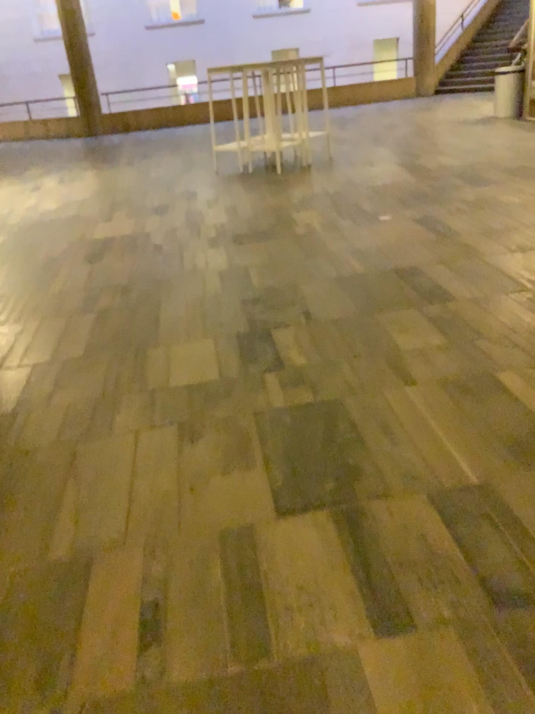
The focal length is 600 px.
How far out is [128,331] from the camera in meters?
3.10

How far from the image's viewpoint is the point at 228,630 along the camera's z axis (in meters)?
1.40

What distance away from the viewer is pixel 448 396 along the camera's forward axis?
2.23 m

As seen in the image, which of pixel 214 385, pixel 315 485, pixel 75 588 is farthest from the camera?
pixel 214 385

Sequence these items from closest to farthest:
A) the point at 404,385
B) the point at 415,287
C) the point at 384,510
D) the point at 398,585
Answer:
the point at 398,585 < the point at 384,510 < the point at 404,385 < the point at 415,287

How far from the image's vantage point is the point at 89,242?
4836 millimetres

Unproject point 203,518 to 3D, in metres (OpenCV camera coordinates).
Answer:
(-0.18, 0.50, 1.76)

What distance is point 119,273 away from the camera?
158 inches

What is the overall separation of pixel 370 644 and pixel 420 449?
76cm

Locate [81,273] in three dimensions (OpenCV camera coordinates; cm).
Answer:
(-127, -52, 409)

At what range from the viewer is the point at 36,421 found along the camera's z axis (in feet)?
7.79

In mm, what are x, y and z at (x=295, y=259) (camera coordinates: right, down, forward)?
(193, -595, 3967)

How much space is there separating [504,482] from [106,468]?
1.28 metres

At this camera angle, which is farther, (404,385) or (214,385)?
(214,385)

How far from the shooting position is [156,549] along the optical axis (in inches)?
65.6

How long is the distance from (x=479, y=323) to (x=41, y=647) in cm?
219

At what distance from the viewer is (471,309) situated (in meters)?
2.92

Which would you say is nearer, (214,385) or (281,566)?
(281,566)

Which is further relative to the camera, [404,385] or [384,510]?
[404,385]

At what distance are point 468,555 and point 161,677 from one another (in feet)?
2.63

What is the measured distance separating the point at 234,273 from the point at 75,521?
89.6 inches

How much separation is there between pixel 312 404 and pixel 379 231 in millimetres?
2417

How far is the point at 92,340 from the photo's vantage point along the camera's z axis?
3039 mm
